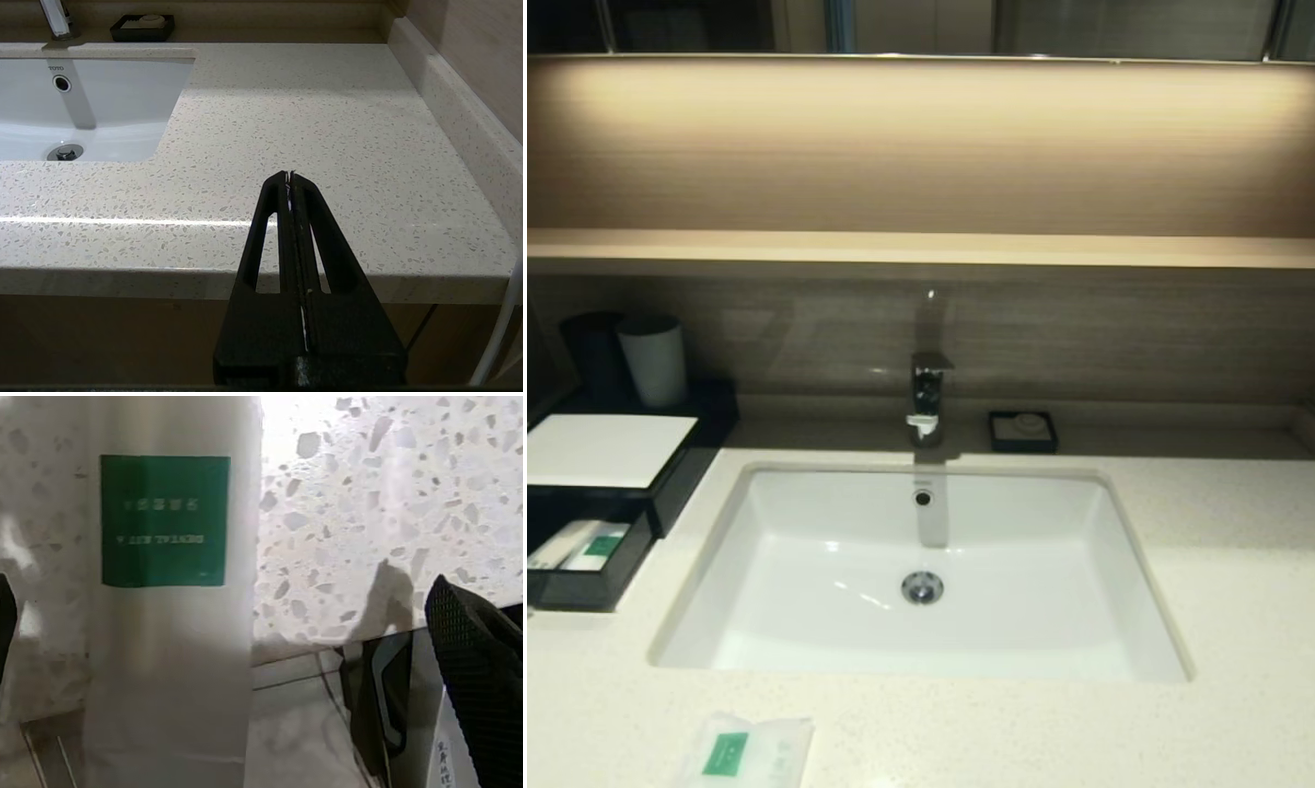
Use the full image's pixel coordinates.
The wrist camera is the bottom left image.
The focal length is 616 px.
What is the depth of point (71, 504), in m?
0.142
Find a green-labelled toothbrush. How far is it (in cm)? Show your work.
Position in the image: (163, 520)
Opposite edges: (96, 543), (255, 545)
Span in pixels = √((255 - 96)² + (545 - 543)²) = 159 px
Physical span ≈ 3.5 cm
Depth = focal length × physical span / span in pixels = 616 × 3.5 / 159 = 13.6 cm
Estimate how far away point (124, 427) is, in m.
0.125
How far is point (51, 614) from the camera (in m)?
0.150
